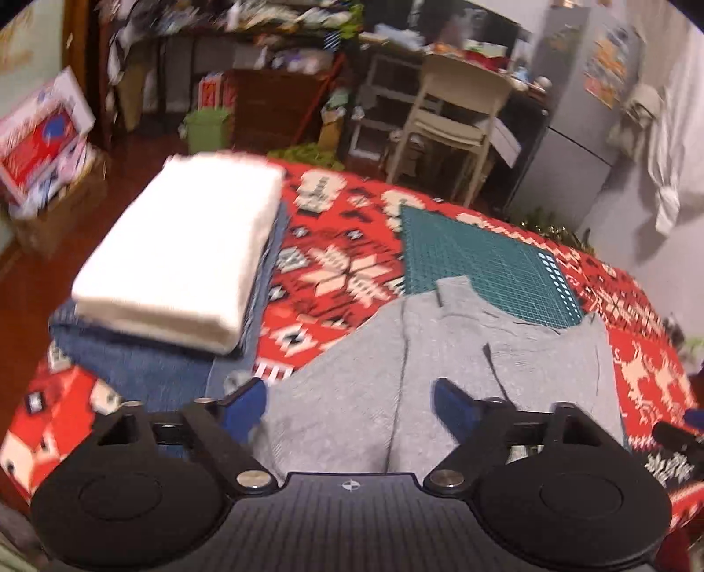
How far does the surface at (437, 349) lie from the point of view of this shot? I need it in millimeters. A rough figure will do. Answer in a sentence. The surface at (437, 349) sits about 291 mm away.
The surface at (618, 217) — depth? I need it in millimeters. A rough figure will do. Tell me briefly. 1283 mm.
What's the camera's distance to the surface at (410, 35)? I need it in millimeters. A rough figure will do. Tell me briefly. 1053 mm.
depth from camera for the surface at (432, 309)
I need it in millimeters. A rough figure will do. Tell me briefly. Around 322 mm.
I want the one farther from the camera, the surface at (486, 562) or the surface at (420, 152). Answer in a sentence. I think the surface at (420, 152).
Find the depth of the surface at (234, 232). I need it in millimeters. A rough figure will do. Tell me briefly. Somewhere near 243 mm.
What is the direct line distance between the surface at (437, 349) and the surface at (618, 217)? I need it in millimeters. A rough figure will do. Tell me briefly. About 1763 mm.
